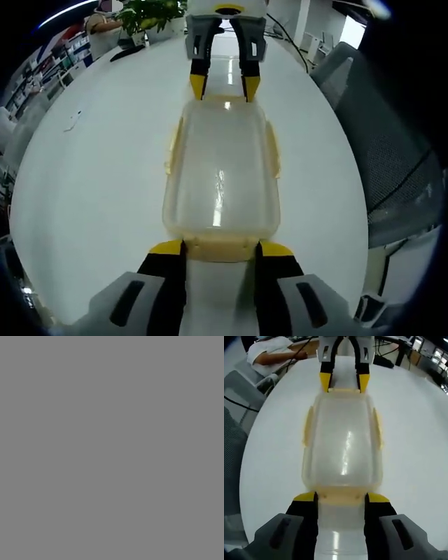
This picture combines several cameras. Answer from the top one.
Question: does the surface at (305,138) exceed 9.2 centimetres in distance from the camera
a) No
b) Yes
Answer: b

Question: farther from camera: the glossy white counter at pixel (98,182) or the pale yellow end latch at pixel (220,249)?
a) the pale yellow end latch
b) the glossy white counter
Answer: b

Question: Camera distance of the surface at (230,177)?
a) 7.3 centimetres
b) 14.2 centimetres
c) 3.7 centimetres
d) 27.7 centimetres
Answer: b

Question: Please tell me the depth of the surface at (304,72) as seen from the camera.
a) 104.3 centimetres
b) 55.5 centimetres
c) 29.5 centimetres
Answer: c

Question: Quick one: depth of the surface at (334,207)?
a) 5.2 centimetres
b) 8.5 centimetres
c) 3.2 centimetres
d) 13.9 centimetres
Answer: d

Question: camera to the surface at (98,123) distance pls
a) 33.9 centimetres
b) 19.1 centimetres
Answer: b

